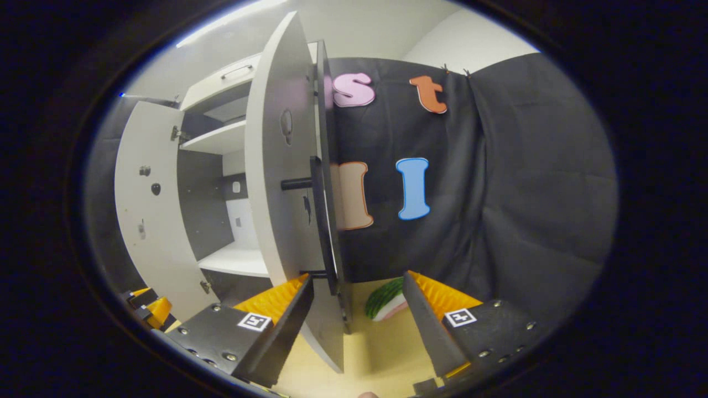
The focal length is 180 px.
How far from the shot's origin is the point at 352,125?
26.95 inches

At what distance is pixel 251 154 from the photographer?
10.0cm

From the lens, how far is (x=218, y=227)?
56.0 centimetres

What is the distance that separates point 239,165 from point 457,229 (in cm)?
108.6

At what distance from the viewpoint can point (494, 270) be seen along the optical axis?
70.7 centimetres

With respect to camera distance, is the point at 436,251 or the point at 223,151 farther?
the point at 436,251

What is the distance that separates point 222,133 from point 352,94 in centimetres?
57.1

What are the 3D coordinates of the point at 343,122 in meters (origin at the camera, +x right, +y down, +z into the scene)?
(-0.049, -0.391, 0.682)

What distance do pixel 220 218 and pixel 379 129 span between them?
80.1 cm

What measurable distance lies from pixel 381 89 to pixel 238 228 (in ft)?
3.16

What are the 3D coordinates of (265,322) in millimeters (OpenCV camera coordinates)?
(-46, 69, 62)

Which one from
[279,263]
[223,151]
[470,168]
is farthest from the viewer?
[470,168]

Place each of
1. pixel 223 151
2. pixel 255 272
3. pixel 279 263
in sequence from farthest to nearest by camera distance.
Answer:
1. pixel 223 151
2. pixel 255 272
3. pixel 279 263

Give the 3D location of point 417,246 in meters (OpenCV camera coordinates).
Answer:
(0.310, 0.243, 0.811)

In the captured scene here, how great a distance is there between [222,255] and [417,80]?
48.07 inches

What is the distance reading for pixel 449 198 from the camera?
75.7cm

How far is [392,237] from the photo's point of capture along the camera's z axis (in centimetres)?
79.6

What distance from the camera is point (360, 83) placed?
636 millimetres

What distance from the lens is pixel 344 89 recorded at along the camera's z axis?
0.64 m

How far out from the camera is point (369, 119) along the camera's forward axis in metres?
0.68

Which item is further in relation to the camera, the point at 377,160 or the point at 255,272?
the point at 377,160

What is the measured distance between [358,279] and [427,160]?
75.1 centimetres

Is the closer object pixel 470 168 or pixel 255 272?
pixel 255 272
